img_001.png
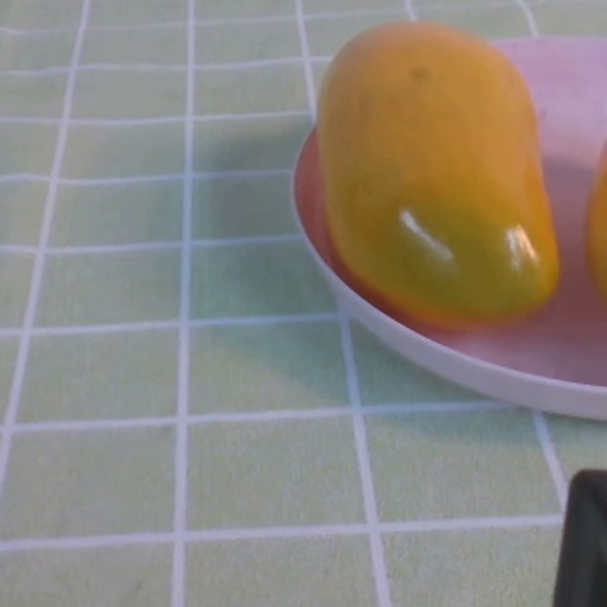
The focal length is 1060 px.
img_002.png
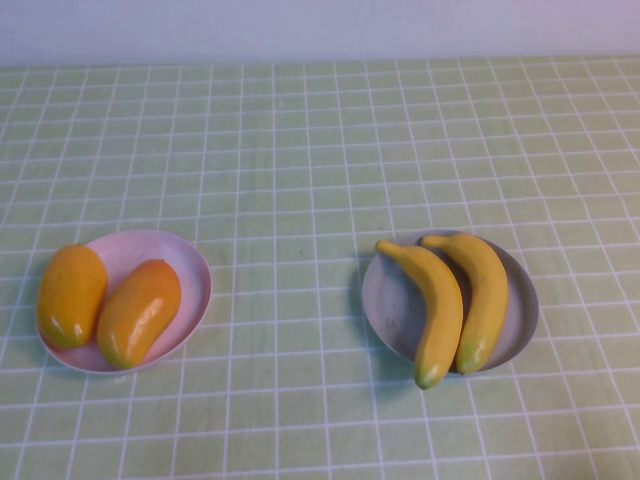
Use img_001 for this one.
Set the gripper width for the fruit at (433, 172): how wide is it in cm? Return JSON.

{"result_cm": 6.0}

